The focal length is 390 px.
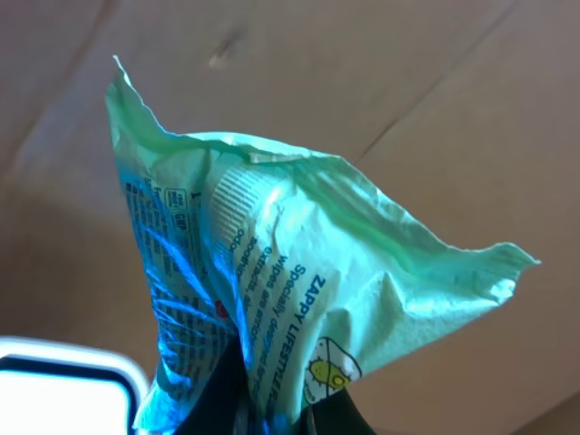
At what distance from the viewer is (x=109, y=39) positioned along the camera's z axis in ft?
0.524

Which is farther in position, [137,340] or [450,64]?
[137,340]

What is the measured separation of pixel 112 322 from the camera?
9.77 inches

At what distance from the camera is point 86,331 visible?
0.808 feet

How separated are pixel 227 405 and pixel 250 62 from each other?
157mm

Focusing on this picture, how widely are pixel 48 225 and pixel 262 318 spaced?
176 millimetres

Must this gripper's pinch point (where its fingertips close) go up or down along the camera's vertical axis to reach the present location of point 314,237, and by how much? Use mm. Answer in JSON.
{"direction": "up", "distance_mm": 31}

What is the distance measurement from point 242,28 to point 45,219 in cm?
13.6

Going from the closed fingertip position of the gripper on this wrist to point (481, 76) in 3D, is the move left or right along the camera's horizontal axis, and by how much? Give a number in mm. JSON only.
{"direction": "right", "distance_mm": 108}

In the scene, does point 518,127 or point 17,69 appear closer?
point 17,69

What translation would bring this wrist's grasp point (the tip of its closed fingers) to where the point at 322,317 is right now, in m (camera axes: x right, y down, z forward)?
(0.007, -0.018, -0.029)

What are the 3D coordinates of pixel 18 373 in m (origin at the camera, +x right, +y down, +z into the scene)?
(-0.100, 0.058, 0.141)

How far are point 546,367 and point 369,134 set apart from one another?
42.9cm

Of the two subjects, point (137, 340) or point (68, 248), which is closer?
point (68, 248)

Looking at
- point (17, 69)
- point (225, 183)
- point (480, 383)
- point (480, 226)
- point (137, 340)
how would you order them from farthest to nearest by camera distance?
point (480, 383), point (480, 226), point (137, 340), point (17, 69), point (225, 183)

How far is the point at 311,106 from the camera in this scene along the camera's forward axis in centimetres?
20.2

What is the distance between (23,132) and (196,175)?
0.139 meters

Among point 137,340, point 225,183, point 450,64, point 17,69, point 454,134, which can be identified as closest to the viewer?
point 225,183

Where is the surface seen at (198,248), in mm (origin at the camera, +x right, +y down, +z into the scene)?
(-19, 6, 81)

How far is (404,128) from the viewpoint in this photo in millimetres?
225

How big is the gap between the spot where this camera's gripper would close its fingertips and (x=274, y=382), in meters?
0.029

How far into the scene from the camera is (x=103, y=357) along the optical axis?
6.57 inches

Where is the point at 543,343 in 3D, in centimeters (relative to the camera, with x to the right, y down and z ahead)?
(27.8, 13.9, 43.2)

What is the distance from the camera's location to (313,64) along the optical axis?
0.189m

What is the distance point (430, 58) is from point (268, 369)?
0.190 metres

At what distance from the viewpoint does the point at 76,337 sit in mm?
247

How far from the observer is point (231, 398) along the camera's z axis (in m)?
0.064
